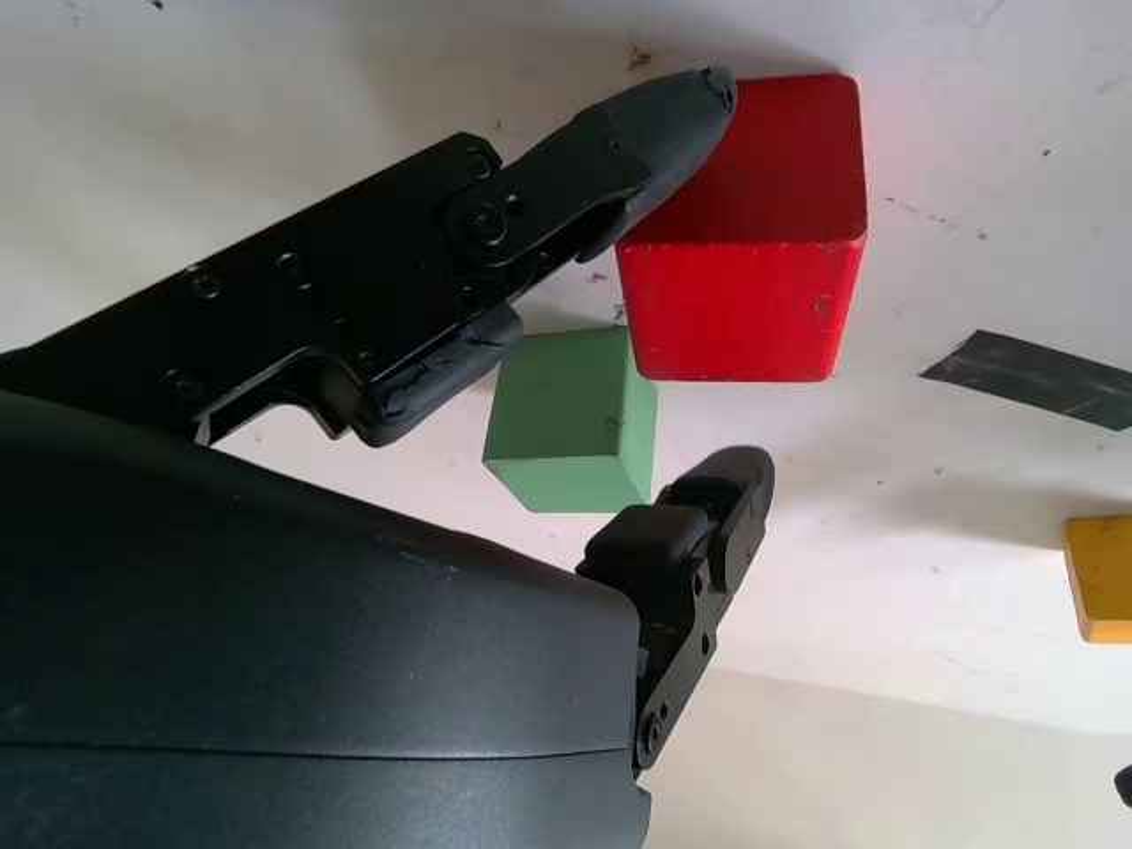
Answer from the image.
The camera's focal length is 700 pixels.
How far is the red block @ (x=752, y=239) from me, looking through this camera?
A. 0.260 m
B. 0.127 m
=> B
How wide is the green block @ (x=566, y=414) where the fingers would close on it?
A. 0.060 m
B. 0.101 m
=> A
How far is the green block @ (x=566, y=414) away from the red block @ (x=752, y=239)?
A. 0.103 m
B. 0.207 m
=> A
